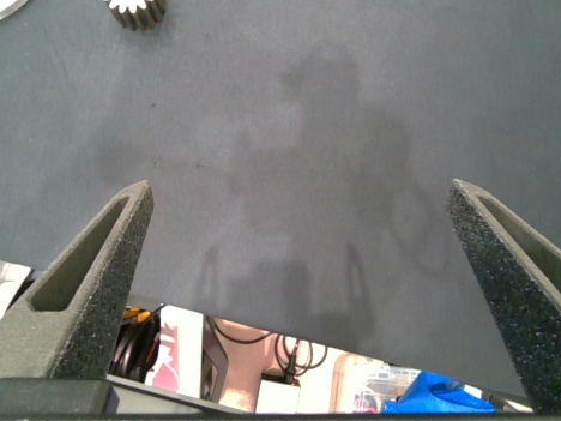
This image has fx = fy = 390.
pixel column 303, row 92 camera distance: 12 in
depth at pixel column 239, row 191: 11 in
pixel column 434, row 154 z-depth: 12 in
